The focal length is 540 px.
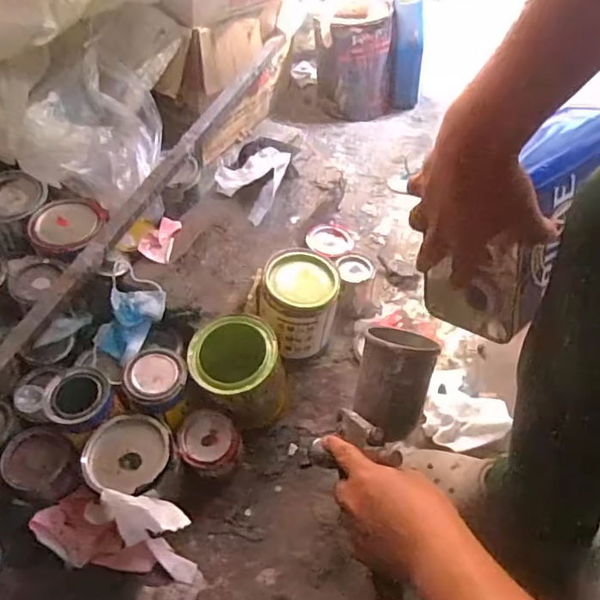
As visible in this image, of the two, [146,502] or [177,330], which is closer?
[146,502]

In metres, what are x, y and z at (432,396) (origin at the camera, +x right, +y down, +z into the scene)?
(0.175, 0.127, 0.712)

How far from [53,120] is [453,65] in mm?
1303

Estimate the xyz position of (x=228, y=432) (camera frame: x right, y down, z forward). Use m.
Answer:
(-0.086, 0.160, 0.652)

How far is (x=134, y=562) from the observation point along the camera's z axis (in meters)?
0.61

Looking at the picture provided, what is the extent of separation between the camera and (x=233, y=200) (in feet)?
2.63

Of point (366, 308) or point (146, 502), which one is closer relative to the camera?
point (146, 502)

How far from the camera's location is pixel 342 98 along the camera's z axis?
1185mm

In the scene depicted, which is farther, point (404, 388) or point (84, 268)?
point (84, 268)

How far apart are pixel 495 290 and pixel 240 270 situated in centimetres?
37.3

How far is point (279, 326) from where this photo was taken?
722 millimetres

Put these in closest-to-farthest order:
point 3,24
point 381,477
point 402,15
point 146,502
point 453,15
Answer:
point 381,477 → point 146,502 → point 3,24 → point 402,15 → point 453,15

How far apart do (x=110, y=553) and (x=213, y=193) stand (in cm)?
48.8

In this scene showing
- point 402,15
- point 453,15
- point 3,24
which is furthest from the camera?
point 453,15

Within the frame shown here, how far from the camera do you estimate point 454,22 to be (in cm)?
163.9

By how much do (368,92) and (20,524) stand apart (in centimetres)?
101.5

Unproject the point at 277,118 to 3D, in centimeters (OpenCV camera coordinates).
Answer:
(-4.9, -39.1, 116.1)

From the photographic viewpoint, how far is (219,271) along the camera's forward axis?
751 millimetres

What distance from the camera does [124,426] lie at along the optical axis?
0.60 m

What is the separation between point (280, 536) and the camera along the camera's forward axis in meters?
0.64

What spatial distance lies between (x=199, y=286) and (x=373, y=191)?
0.47 m

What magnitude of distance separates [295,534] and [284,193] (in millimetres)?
499

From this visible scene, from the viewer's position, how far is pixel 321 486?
0.68 m
